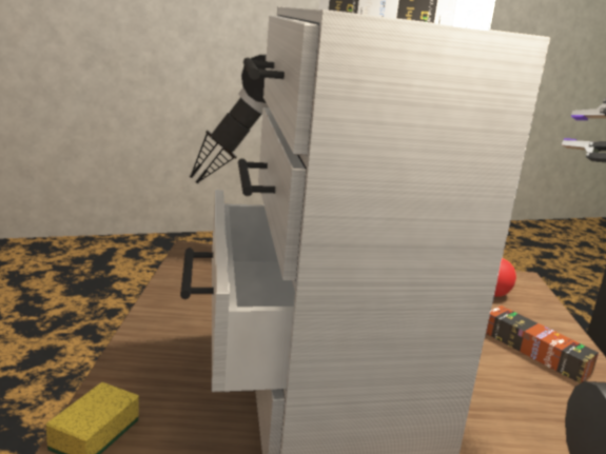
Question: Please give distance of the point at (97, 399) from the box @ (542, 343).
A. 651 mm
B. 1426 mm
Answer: A

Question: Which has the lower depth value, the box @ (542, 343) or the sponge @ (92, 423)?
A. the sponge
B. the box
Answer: A

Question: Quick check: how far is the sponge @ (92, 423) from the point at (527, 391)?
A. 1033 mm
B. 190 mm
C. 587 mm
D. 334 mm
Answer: C

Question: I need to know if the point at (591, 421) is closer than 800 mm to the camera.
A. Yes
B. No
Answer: A

